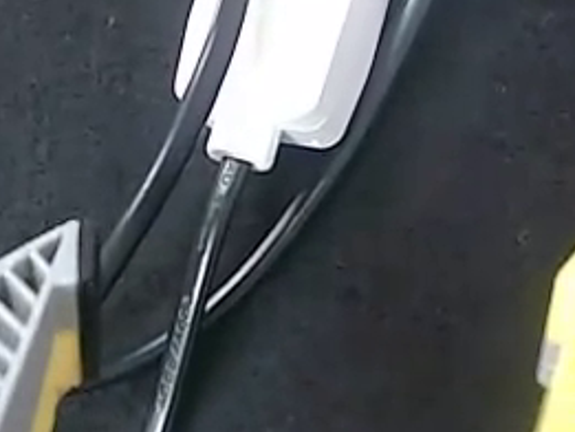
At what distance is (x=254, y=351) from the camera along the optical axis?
0.575ft

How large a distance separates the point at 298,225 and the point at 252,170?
0.042ft

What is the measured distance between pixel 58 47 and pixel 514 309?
3.76 inches

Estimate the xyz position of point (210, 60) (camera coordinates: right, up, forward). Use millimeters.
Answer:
(-12, 24, 157)

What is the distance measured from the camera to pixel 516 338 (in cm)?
17.2

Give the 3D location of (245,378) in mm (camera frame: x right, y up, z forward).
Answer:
(-7, -27, 174)

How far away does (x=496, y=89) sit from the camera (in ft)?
0.598

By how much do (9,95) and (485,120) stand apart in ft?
0.292

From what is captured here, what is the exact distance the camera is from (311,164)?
179mm

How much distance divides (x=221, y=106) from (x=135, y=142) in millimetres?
27

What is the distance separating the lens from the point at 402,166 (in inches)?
7.11

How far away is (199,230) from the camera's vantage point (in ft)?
0.553

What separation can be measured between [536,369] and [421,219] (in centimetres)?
2.9

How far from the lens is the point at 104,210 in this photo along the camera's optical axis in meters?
0.183

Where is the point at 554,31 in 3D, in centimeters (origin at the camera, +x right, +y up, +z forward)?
(4.7, 3.3, 18.4)

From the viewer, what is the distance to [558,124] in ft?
0.591

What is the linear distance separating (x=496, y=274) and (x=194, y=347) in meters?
0.052

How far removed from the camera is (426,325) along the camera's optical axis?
0.571 ft
